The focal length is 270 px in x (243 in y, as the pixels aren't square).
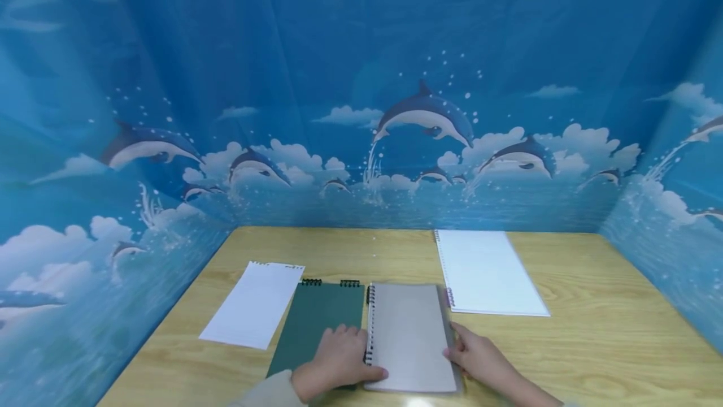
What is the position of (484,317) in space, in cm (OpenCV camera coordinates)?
(23.1, 23.7, 50.6)

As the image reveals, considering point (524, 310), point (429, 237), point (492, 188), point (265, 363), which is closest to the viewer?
point (265, 363)

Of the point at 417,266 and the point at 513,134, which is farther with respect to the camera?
the point at 417,266

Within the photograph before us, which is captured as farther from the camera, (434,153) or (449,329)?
(434,153)

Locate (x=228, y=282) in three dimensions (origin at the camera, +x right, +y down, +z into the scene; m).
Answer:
(-0.312, 0.203, 0.626)

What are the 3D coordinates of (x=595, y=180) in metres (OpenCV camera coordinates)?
(0.519, -0.058, 0.595)

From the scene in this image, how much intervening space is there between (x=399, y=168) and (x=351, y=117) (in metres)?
0.164

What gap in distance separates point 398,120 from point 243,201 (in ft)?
1.569

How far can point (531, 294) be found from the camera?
546mm

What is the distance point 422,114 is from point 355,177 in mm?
212

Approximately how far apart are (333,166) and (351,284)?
292 millimetres

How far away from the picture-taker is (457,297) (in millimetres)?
545

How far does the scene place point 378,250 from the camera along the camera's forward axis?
0.683 metres

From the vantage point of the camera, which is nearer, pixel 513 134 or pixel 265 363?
pixel 265 363

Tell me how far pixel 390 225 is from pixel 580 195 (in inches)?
18.02

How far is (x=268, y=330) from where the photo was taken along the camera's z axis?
0.514 meters

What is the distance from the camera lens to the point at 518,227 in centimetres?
71.0

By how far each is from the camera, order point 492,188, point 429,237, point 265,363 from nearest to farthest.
point 265,363 → point 492,188 → point 429,237

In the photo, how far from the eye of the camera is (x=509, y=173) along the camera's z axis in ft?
1.926

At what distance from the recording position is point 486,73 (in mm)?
451

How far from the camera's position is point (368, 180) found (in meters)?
0.626

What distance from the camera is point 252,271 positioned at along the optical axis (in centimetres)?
64.1

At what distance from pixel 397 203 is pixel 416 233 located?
120mm
